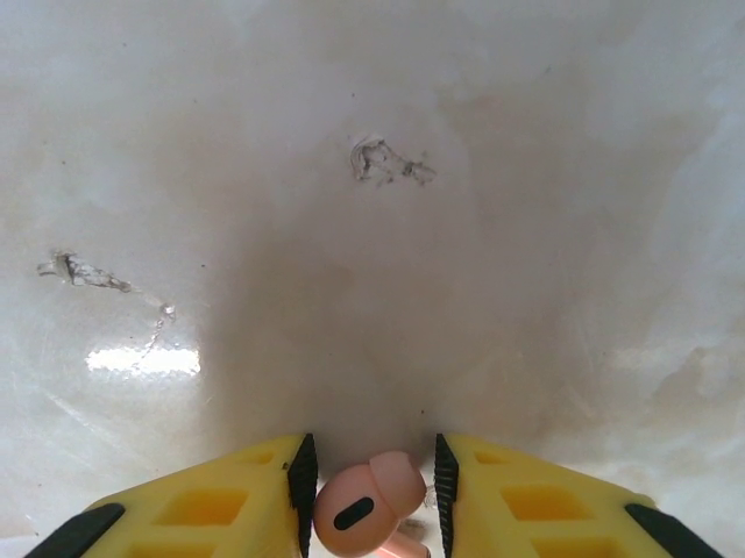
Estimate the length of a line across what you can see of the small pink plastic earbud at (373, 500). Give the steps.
Real size ≈ 2.2 cm
Endpoints: (319, 536), (418, 471)
Size in pixels = √((418 - 319)² + (536 - 471)²) = 118 px
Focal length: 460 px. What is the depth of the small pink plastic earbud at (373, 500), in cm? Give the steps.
Distance from the camera = focal length · real size / size in pixels = 460 · 2.2 / 118 = 8.6 cm
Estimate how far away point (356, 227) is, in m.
0.077
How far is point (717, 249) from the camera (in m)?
0.082
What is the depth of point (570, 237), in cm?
7.9
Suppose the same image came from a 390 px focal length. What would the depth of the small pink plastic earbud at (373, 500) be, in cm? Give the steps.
Distance from the camera = focal length · real size / size in pixels = 390 · 2.2 / 118 = 7.3 cm
